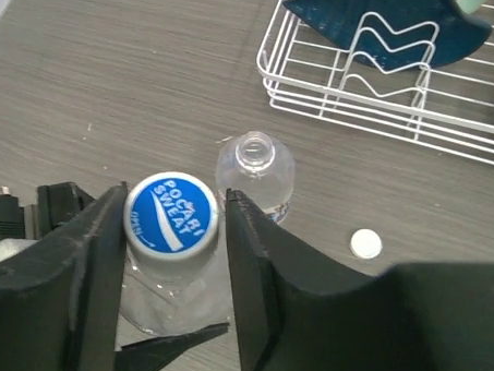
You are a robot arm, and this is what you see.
- In the camera image, which way does the gripper travel when it goes straight from the labelled bottle at pixel (x=254, y=164) over to the bottle cap at pixel (x=172, y=213): left or right? Answer in JSON.
- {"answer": "left"}
- To extend this photo's scene beyond the gripper, continuing away from the labelled bottle at pixel (x=254, y=164), should I add canvas on the left or right edge? Answer in JSON.
- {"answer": "left"}
